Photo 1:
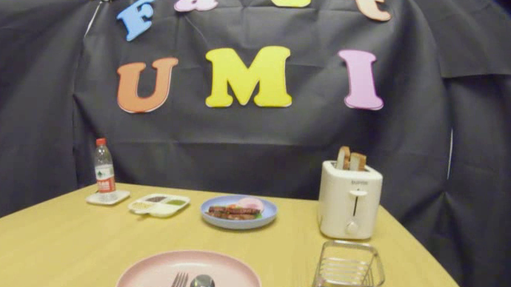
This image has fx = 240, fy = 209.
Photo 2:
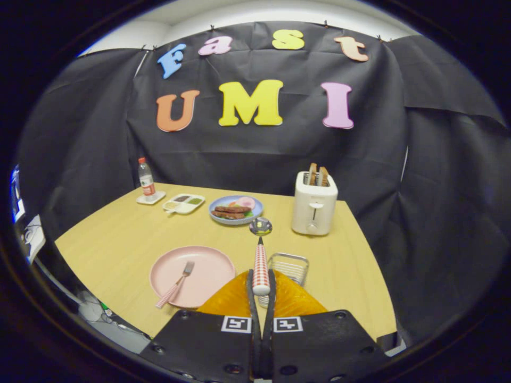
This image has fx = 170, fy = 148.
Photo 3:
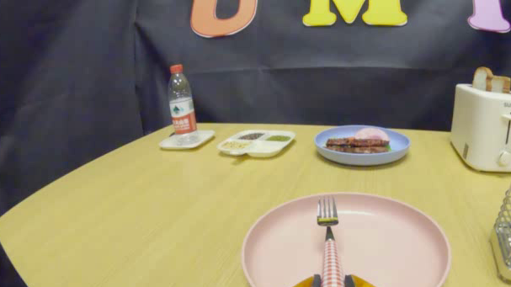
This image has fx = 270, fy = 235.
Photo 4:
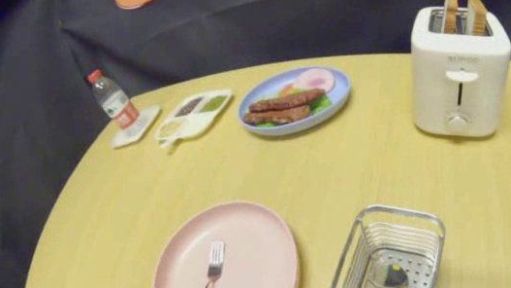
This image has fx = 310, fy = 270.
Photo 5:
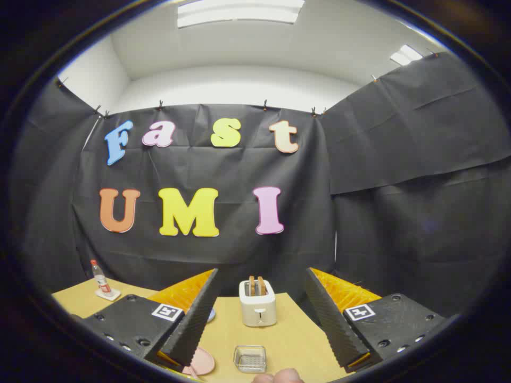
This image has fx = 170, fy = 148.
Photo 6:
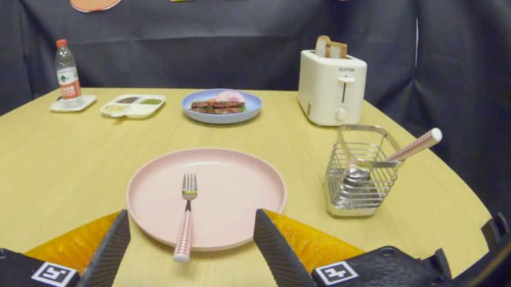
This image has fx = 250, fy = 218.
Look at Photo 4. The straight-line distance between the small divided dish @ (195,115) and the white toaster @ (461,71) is 511 mm.
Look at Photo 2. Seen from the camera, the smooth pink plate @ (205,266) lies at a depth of 370 mm.
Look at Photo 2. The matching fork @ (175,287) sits 282 mm from the camera.
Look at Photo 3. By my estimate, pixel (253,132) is 695 mm from the camera.
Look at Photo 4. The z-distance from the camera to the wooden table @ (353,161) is 425 mm.
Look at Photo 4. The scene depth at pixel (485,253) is 241 mm.
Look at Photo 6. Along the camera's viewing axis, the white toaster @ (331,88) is 514 mm out.
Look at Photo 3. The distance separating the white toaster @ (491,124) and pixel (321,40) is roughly 601 mm.
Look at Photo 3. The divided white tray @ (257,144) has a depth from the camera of 595 mm.
